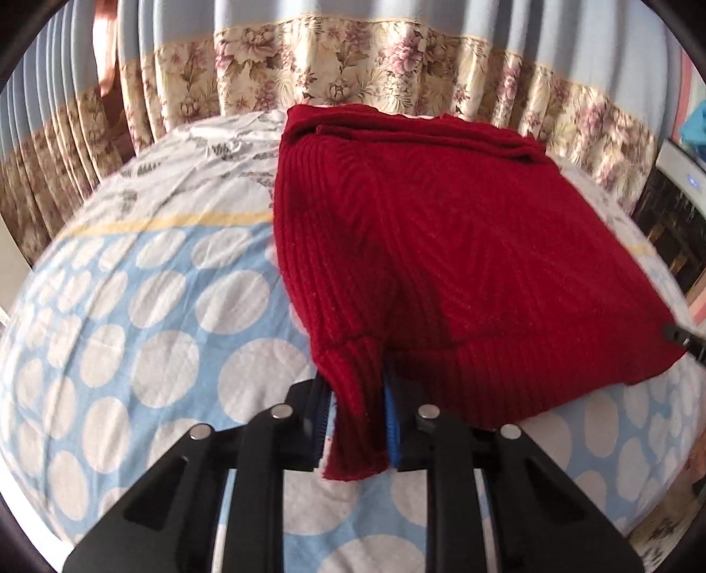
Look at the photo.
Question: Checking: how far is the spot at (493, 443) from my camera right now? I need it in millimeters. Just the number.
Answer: 63

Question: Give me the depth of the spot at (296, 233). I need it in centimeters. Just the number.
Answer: 16.1

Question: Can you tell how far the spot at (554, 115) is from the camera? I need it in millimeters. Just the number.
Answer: 542

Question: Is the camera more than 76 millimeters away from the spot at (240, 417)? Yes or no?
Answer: Yes.

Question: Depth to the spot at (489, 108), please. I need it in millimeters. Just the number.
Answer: 576

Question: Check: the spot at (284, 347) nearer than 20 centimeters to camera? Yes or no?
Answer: Yes.

